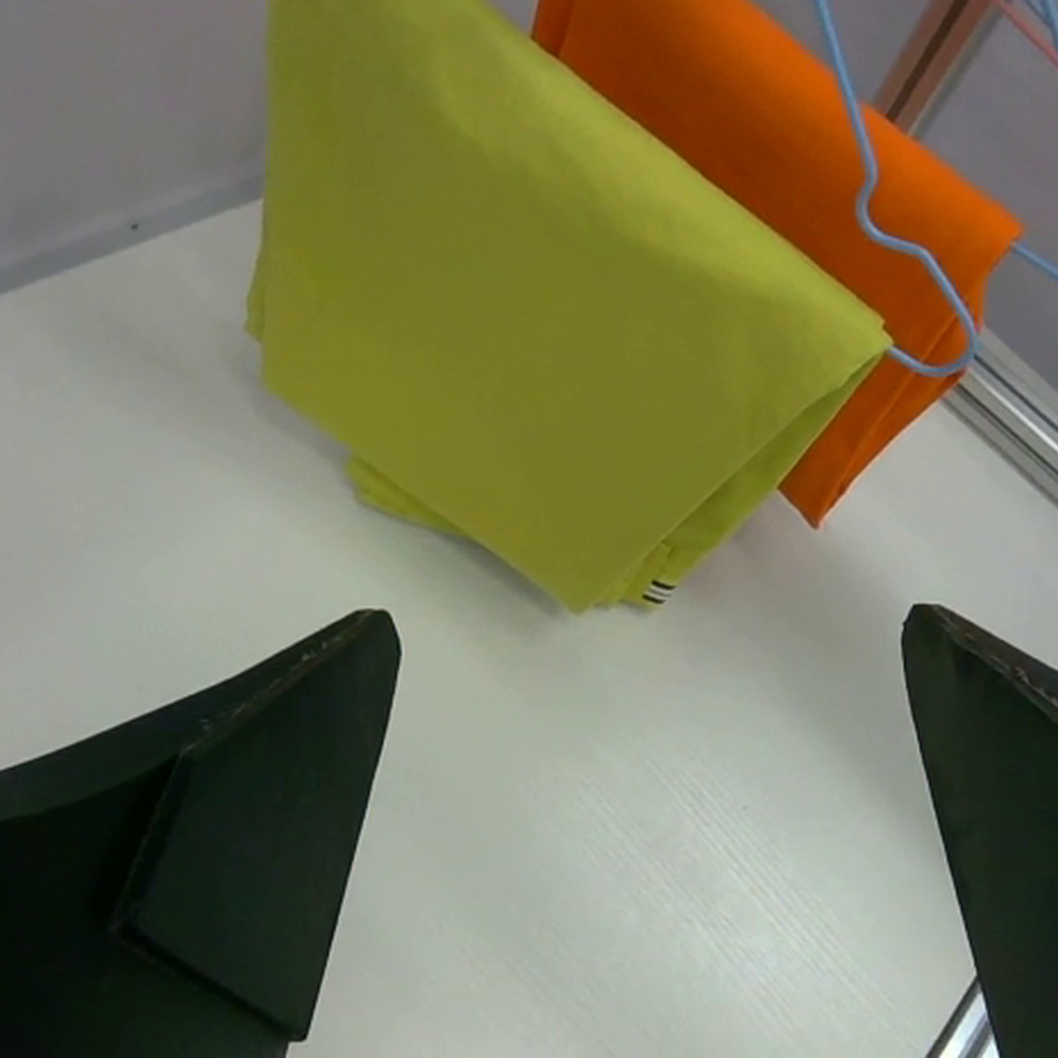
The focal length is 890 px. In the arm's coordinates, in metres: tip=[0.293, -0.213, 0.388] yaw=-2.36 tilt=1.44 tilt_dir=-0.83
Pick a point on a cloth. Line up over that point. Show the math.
Cloth: pixel (666, 42)
Spot straight below the gripper: (459, 923)
Error right in the picture: about 0.036 m
Error up in the picture: about 0.357 m
Picture right, in the arm's axes = (cos(yaw), sin(yaw)) = (cos(-2.36), sin(-2.36)) = (-0.710, -0.704)
Picture up, in the arm's axes = (-sin(yaw), cos(yaw)) = (0.704, -0.710)
Move = error right * picture right + error up * picture up = 0.036 * (-0.710, -0.704) + 0.357 * (0.704, -0.710) = (0.226, -0.279) m
New position = tip + move = (0.293, -0.213) + (0.226, -0.279) = (0.519, -0.492) m
Length of the move = sqrt(0.226^2 + (-0.279)^2) = 0.359 m
Lined up before the move (within 0.02 m)? 0.359 >= 0.02, so no
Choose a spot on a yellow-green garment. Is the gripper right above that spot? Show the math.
Yellow-green garment: pixel (571, 359)
Spot straight below the gripper: (459, 923)
Error right in the picture: about 0.011 m
Error up in the picture: about 0.209 m
Picture right, in the arm's axes = (cos(yaw), sin(yaw)) = (cos(-2.36), sin(-2.36)) = (-0.710, -0.704)
Picture up, in the arm's axes = (-sin(yaw), cos(yaw)) = (0.704, -0.710)
Move = error right * picture right + error up * picture up = 0.011 * (-0.710, -0.704) + 0.209 * (0.704, -0.710) = (0.139, -0.156) m
New position = tip + move = (0.293, -0.213) + (0.139, -0.156) = (0.432, -0.369) m
Length of the move = sqrt(0.139^2 + (-0.156)^2) = 0.209 m
Lined up (within 0.02 m)? 0.209 >= 0.02, so no
